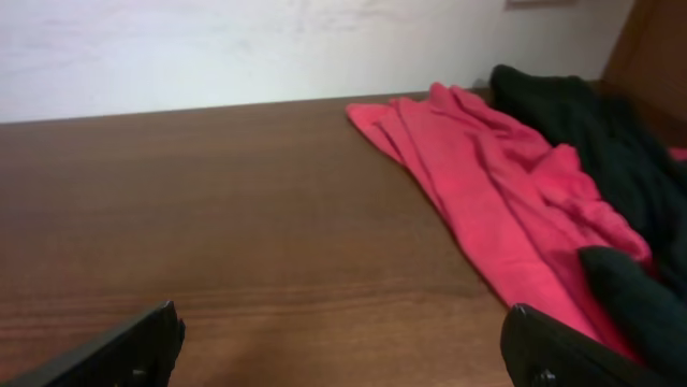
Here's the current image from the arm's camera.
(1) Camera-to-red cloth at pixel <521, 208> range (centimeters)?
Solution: ~34.1 centimeters.
